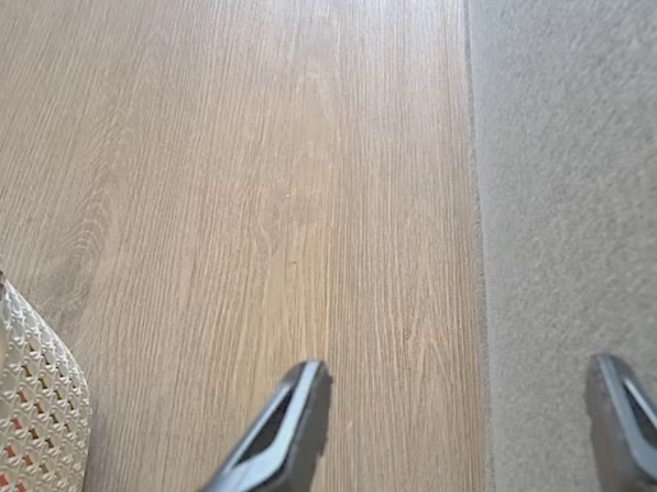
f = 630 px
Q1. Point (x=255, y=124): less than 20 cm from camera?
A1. no

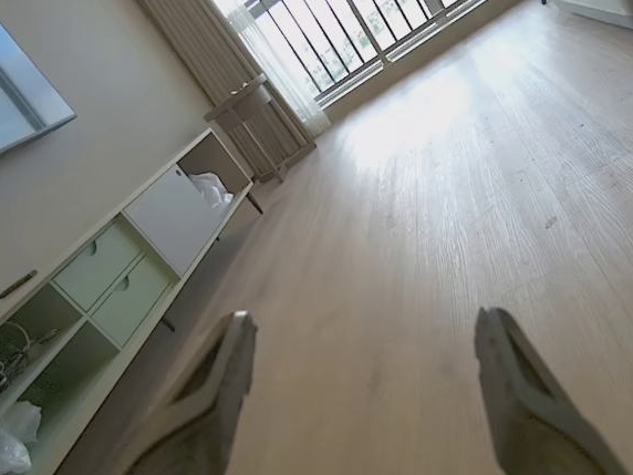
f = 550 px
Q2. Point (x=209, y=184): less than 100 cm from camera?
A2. no

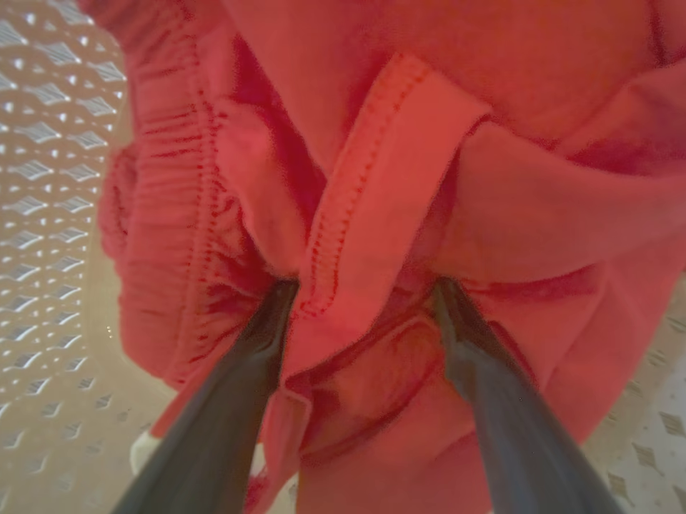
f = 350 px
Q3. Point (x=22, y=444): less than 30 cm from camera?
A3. yes

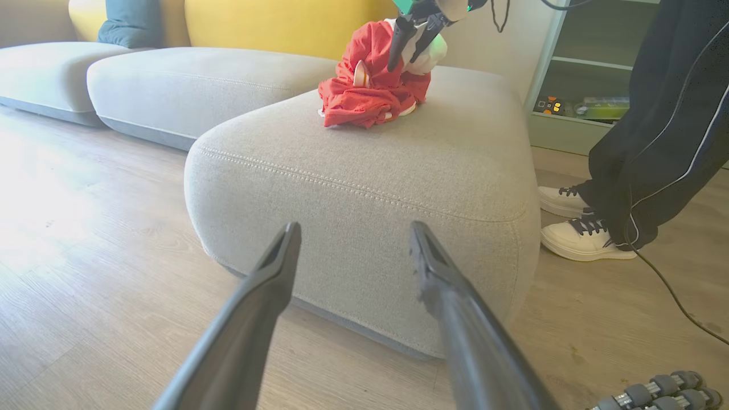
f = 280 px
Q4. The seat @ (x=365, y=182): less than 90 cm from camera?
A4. yes

